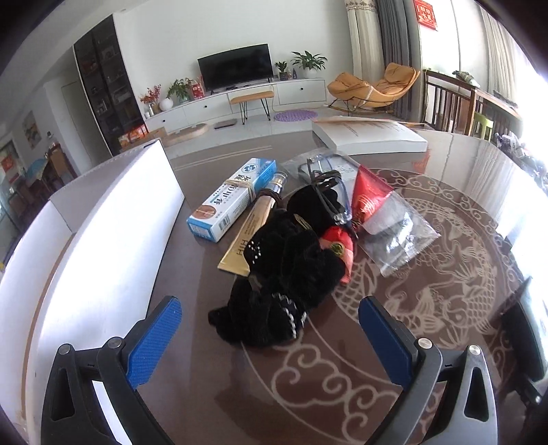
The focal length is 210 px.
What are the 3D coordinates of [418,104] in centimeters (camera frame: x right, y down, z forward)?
(164.3, -146.1, 152.5)

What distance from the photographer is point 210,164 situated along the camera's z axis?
35.8 centimetres

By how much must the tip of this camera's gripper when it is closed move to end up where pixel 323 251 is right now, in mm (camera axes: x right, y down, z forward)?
(35, -26, 1)

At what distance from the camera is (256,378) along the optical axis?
0.125 meters

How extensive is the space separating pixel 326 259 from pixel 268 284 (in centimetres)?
4.2

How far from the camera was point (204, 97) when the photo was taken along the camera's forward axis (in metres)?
2.109

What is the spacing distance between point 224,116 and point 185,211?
8.394 feet

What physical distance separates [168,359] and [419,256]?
244 millimetres

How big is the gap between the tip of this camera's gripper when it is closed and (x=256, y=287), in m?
0.009

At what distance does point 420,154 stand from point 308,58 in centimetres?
256.2

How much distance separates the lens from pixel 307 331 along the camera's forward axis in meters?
0.144

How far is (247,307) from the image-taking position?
0.128m

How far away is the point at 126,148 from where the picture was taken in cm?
214.6

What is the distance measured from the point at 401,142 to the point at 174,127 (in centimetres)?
284.5

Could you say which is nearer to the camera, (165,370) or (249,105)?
(165,370)

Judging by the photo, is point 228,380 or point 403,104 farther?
point 403,104

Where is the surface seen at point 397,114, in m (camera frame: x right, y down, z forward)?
(1.517, -1.451, 1.821)

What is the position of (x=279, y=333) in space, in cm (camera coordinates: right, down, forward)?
(0.7, 6.1, 12.4)

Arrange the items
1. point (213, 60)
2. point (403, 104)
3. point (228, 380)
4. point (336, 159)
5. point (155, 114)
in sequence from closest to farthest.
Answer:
1. point (228, 380)
2. point (336, 159)
3. point (403, 104)
4. point (213, 60)
5. point (155, 114)

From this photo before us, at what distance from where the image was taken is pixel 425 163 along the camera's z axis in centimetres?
27.5

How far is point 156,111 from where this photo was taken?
222.0cm

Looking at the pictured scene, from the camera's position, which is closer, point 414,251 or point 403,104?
point 414,251

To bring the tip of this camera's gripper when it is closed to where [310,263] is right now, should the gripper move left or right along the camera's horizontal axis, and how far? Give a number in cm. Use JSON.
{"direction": "right", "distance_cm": 2.5}

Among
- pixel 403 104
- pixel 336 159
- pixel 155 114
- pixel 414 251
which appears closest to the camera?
pixel 414 251

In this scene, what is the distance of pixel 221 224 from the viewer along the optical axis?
21.7 centimetres

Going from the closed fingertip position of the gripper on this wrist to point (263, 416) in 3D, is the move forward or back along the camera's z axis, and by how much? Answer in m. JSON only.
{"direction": "back", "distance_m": 0.027}

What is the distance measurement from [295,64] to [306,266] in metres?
2.882
